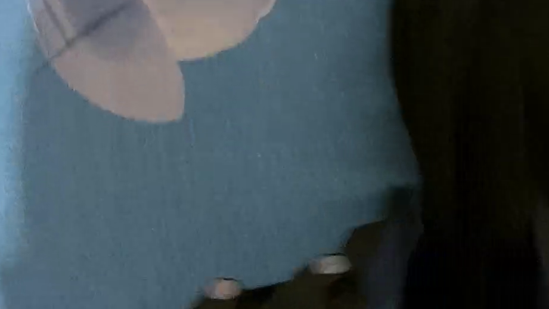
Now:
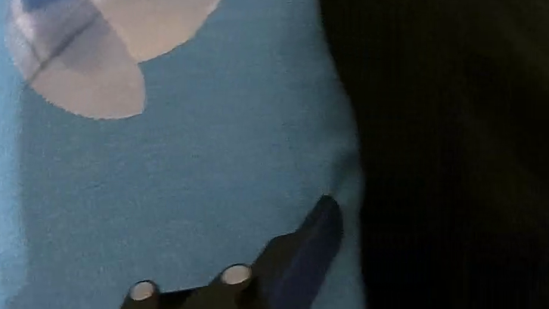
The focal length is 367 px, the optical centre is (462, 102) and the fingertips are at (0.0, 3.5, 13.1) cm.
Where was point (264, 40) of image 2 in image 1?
[320, 57]
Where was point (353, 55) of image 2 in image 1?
[415, 87]
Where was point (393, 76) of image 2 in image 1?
[457, 115]
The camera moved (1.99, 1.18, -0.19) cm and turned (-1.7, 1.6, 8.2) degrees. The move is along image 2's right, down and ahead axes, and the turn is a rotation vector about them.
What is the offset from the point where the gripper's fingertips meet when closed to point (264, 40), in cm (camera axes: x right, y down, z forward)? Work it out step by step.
Same point in image 1: (320, 57)
Lens distortion: too large to triangulate
Estimated depth ≈ 12.8 cm
Right of the camera ≈ -7.8 cm
Down from the camera ≈ -2.4 cm
From the fingertips = (right, down, depth) − fingertips = (-7.8, -2.4, 12.8) − (0.0, 3.5, 13.1) = (-7.8, -5.9, -0.3) cm
Between the fingers? no
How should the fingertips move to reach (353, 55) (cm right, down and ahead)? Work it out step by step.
Same point in image 1: (415, 87)
Lens distortion: too large to triangulate
Estimated depth ≈ 13.9 cm
Right of the camera ≈ -4.3 cm
Down from the camera ≈ -1.8 cm
From the fingertips = (right, down, depth) − fingertips = (-4.3, -1.8, 13.9) − (0.0, 3.5, 13.1) = (-4.3, -5.3, 0.8) cm
Between the fingers? no
